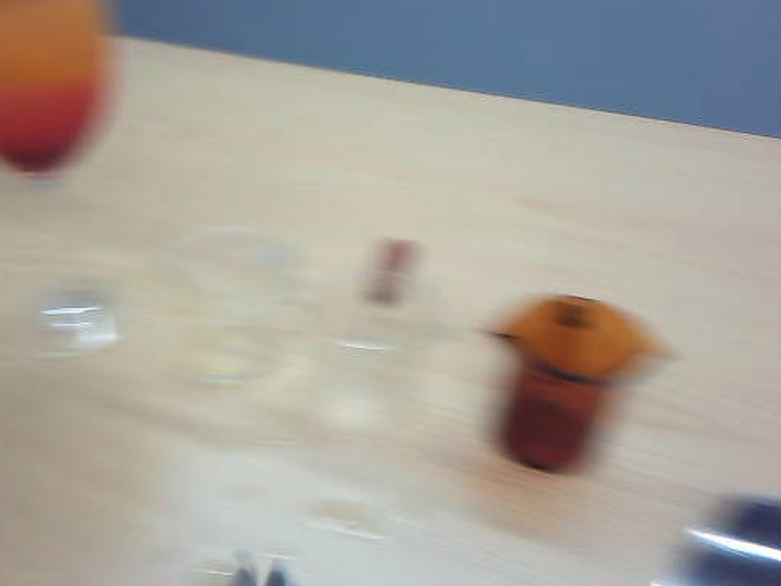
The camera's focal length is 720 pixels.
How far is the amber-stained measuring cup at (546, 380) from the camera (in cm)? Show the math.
Physical span ≈ 7.7 cm
Edge pixels: (503, 445), (598, 302)
Span in the image = √((598 − 503)² + (445 − 302)²) = 172 px
Depth = focal length × physical span ÷ span in the image = 720 × 7.7 ÷ 172 = 32.2 cm
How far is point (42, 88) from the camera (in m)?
0.301
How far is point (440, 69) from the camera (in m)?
0.701
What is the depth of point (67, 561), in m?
0.287
